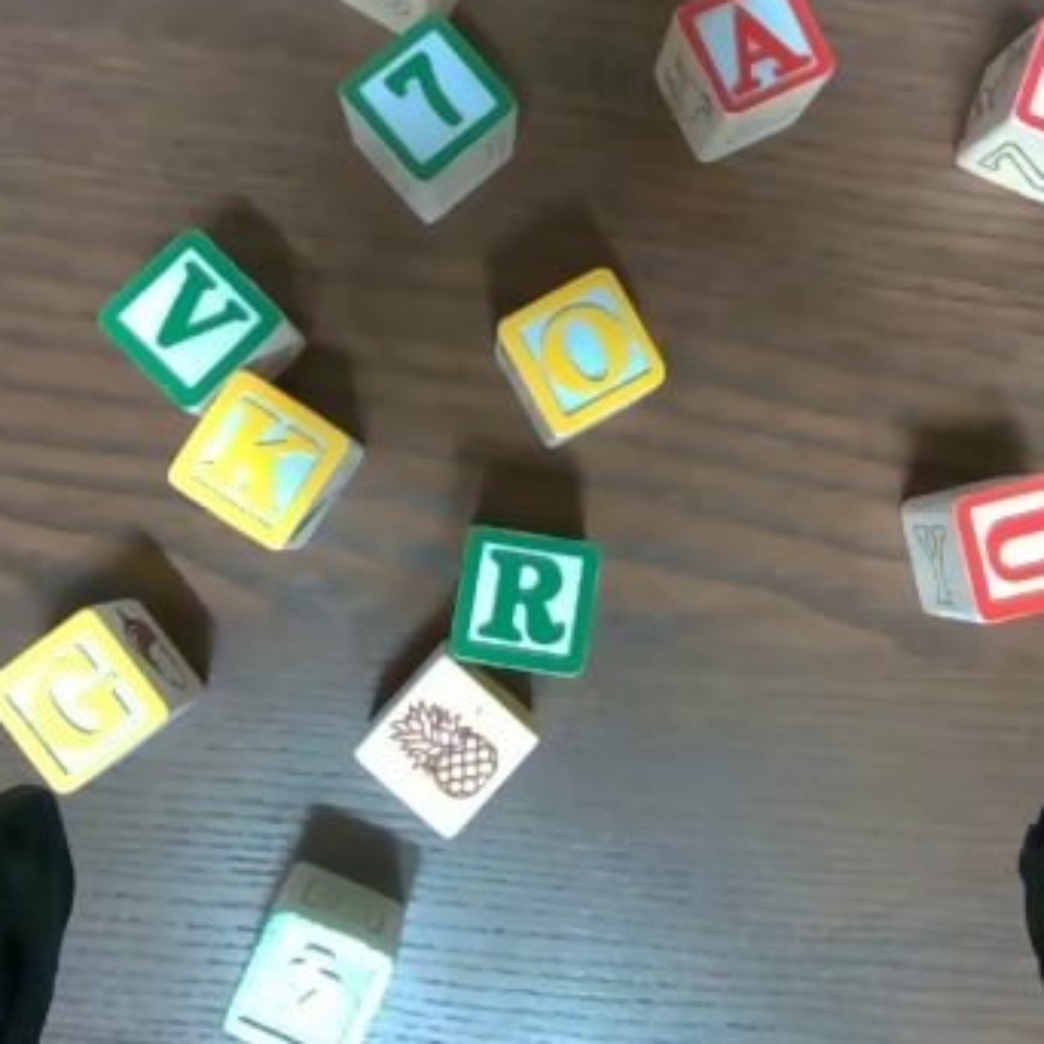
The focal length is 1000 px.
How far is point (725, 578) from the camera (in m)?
0.255
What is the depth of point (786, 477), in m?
0.257
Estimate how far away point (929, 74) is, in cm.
26.3
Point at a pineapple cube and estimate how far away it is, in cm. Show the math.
Position in the image: (450, 746)
Endpoints: (398, 797), (498, 685)
Apparent size = sqrt((498 - 398)^2 + (797 - 685)^2) = 150 px
Actual size ≈ 3.3 cm
Distance from the camera = focal length * actual size / apparent size = 1000 * 3.3 / 150 = 22.0 cm
